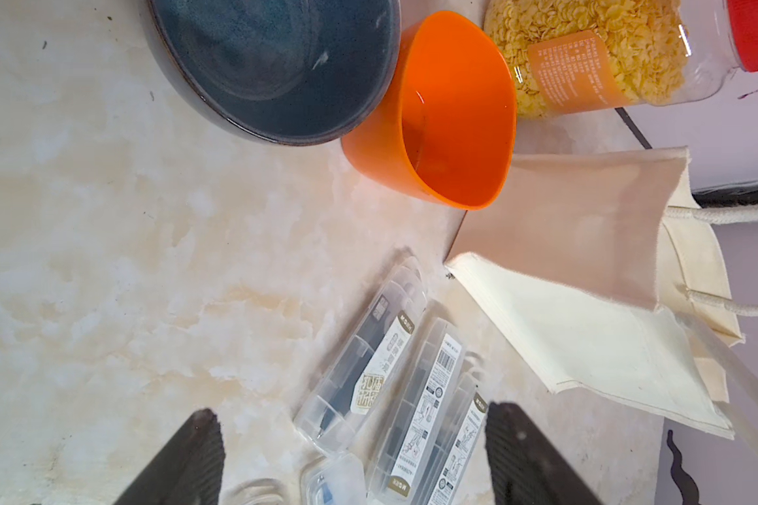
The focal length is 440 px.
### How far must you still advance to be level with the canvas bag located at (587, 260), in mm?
Roughly 184 mm.

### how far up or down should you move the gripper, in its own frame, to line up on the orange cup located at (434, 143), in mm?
Down by 39 mm.

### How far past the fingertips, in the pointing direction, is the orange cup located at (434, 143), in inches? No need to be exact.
Roughly 10 in.

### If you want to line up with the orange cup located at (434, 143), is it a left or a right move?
Right.

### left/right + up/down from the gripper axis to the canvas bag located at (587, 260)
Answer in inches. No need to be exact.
Right by 6 in / down by 3 in.

